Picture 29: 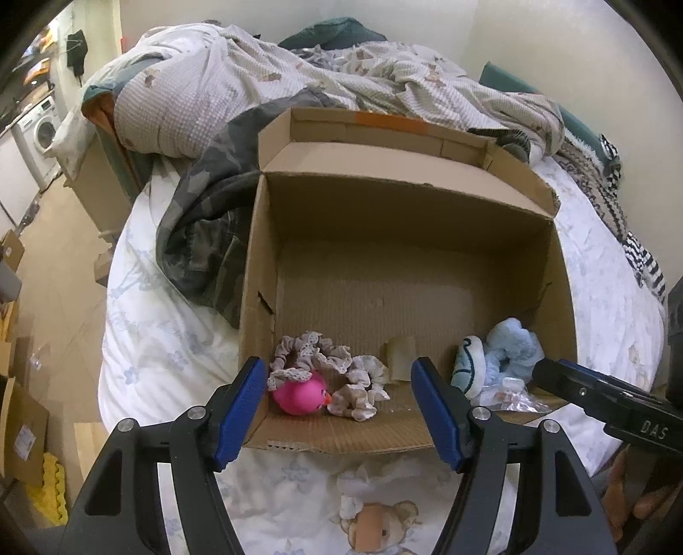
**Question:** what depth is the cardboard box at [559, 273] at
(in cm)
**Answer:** 19.3cm

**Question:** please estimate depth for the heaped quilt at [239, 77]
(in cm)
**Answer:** 35.3cm

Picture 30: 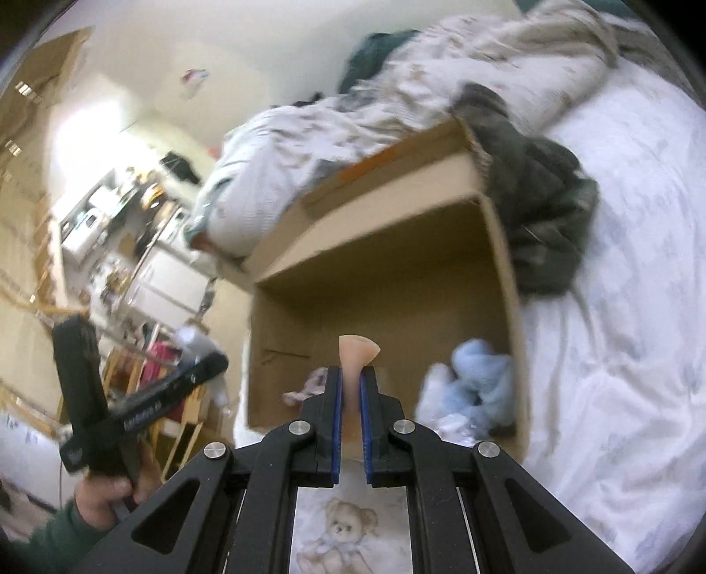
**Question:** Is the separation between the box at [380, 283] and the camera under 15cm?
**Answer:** No

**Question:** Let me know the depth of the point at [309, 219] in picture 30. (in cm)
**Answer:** 44.2cm

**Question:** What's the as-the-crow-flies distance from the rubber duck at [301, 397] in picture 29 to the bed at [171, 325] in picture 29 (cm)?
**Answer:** 15.8cm

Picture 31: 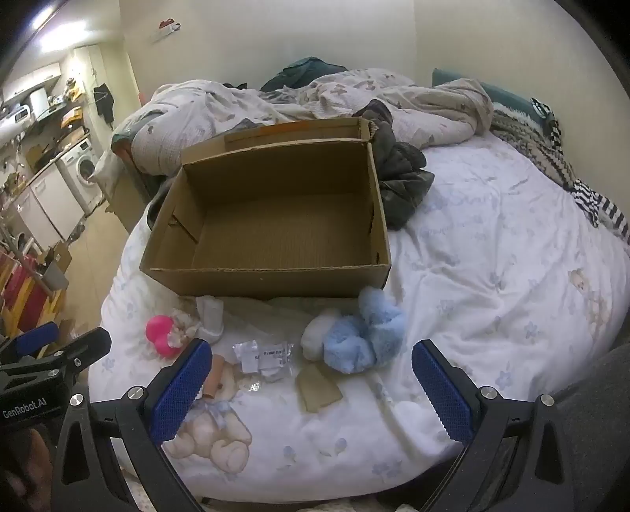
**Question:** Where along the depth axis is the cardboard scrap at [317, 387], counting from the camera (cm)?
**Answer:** 22.2cm

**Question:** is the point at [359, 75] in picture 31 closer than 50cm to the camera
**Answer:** No

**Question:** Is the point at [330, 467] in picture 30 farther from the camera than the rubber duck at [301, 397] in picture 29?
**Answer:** No

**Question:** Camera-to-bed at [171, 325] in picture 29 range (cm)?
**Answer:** 23.3cm

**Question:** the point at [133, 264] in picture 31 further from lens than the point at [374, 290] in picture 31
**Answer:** Yes

